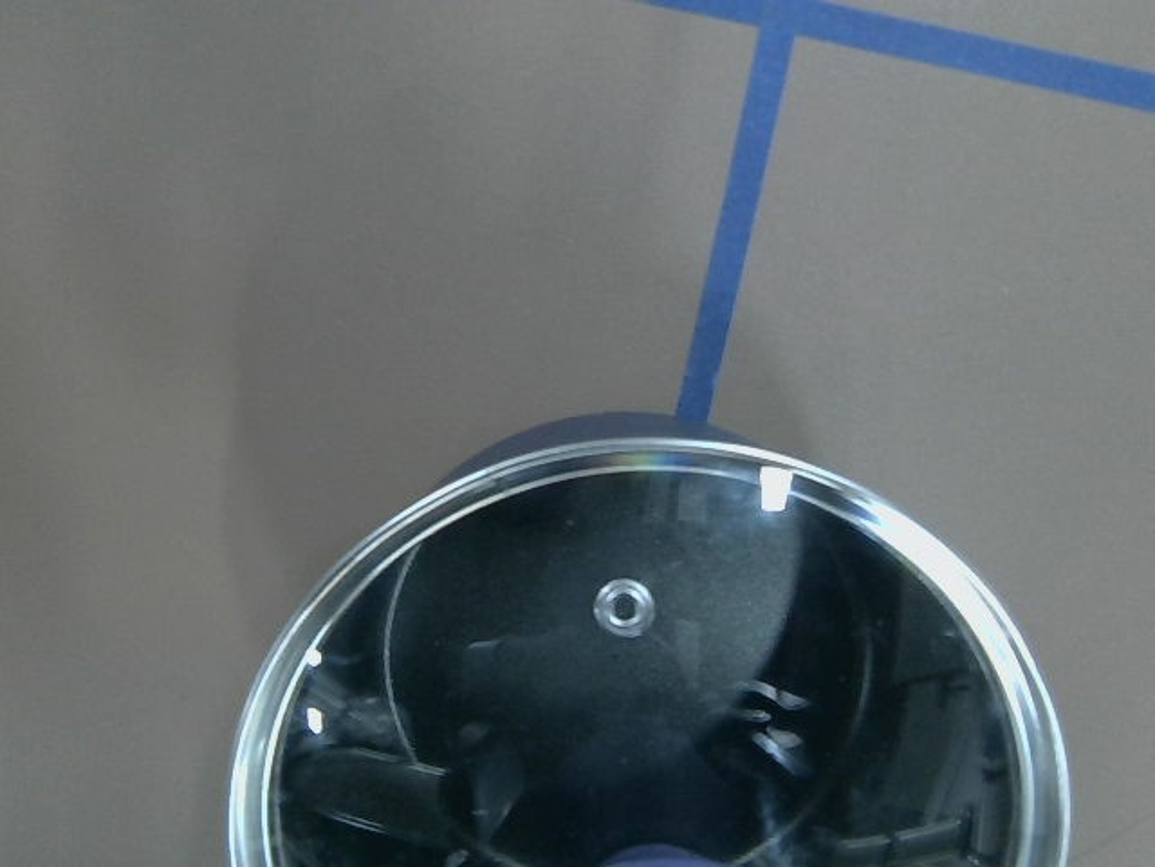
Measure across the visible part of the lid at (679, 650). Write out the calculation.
Physical size ≈ 16.7 cm
Edge pixels: (273, 650), (1024, 650)
Size in pixels = 1024 − 273 = 751 px
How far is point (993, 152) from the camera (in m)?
0.236
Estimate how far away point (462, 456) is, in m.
0.251
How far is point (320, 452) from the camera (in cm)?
25.0
